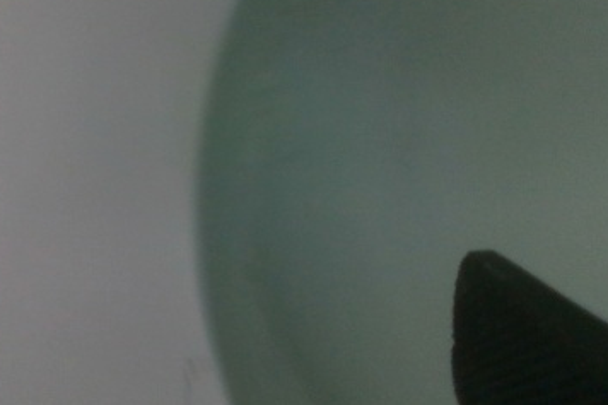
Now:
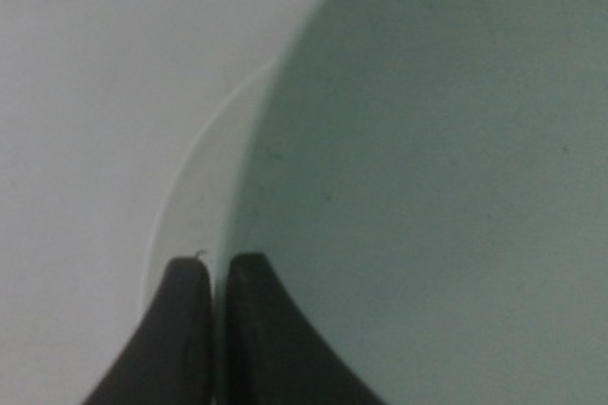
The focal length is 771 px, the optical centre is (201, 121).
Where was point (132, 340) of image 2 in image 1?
on the gripper
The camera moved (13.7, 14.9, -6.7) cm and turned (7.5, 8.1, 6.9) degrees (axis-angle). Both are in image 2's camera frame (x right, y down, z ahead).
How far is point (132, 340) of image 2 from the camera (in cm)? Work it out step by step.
Match in image 1: it moves with the camera, so can't triangulate
Depth by eye ≈ 9.1 cm
